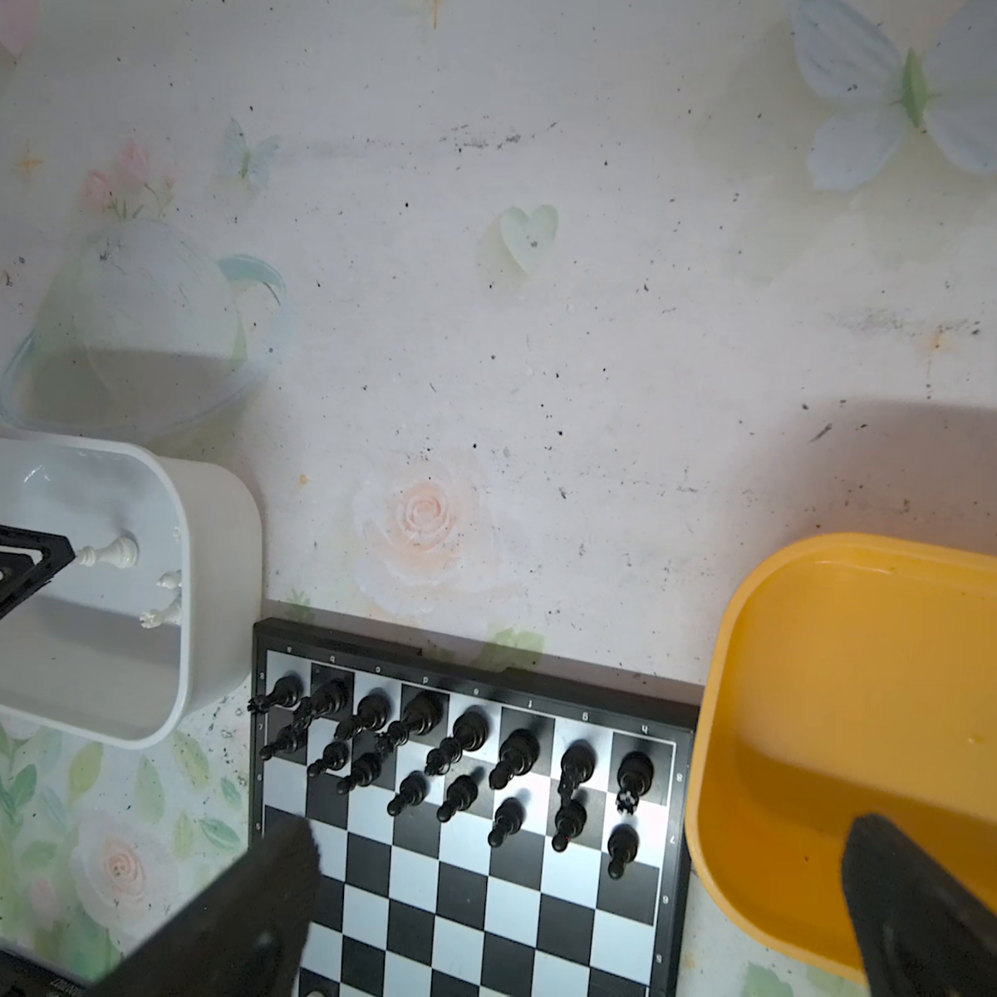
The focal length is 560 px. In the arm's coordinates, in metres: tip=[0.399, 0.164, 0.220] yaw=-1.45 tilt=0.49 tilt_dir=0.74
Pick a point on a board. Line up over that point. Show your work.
Board: pixel (444, 915)
Going straight down, the gripper lands at: (692, 599)
Error right in the picture ≈ -0.141 m
Error up in the picture ≈ -0.179 m
Picture right, in the arm's axes = (cos(yaw), sin(yaw)) = (cos(-1.45), sin(-1.45)) = (0.121, -0.993)
Picture up, in the arm's axes = (-sin(yaw), cos(yaw)) = (0.993, 0.121)
Move = error right × picture right + error up × picture up = -0.141 × (0.121, -0.993) + (-0.179) × (0.993, 0.121) = (-0.195, 0.118) m
Target = tip + move = (0.399, 0.164) + (-0.195, 0.118) = (0.204, 0.282) m
Distance to move = √((-0.195)² + 0.118²) = 0.228 m
Lined up before the move (within 0.02 m)? 0.228 ≥ 0.02, so no
